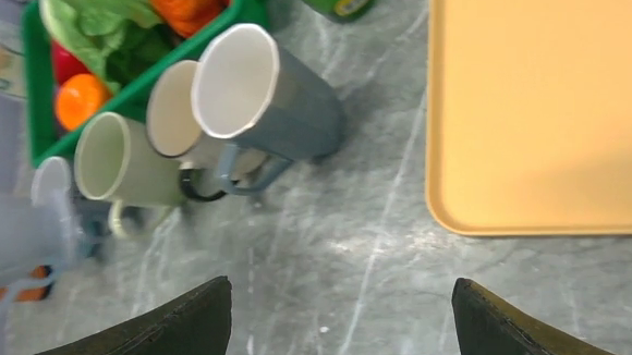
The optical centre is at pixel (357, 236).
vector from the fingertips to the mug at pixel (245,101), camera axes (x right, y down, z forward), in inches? -3.2, -4.8, 7.2
